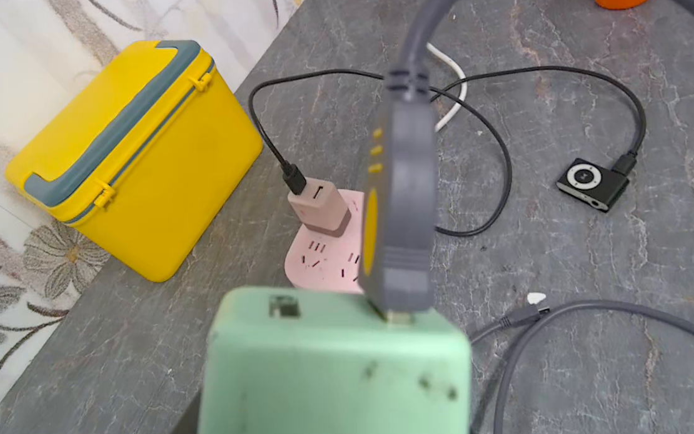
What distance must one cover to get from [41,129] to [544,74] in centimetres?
57.5

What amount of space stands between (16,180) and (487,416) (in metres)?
0.456

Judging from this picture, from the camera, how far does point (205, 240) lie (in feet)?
1.564

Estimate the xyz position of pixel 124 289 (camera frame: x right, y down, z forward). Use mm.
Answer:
(-257, 76, 478)

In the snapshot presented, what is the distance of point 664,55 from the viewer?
40.0cm

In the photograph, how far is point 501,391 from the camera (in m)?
0.297

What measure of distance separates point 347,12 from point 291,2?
0.174 meters

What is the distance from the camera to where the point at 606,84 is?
40.5 centimetres

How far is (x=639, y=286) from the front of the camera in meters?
0.307

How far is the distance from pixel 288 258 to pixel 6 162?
356 millimetres

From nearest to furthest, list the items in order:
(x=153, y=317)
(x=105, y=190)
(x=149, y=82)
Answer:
(x=105, y=190)
(x=149, y=82)
(x=153, y=317)

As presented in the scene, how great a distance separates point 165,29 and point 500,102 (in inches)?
18.57

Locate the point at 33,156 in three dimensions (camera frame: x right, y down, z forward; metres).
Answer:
(-0.321, -0.058, 0.402)

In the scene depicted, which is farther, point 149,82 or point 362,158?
point 362,158

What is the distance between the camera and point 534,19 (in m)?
0.489

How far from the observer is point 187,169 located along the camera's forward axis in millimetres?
442

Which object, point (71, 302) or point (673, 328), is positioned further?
point (71, 302)

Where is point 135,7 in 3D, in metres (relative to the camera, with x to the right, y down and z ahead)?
(-0.294, -0.273, 0.535)

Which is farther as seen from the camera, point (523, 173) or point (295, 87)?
point (295, 87)

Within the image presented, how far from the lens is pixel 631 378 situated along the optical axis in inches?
11.09

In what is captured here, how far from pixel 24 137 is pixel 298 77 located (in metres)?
0.351

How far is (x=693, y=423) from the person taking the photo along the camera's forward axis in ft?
0.862

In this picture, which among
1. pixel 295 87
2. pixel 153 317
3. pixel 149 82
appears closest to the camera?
pixel 149 82
